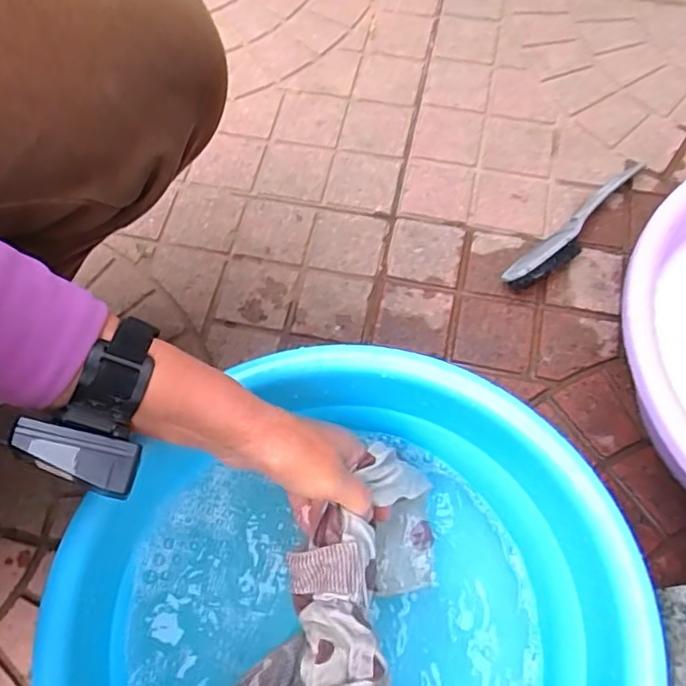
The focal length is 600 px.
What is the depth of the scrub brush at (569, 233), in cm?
59.7
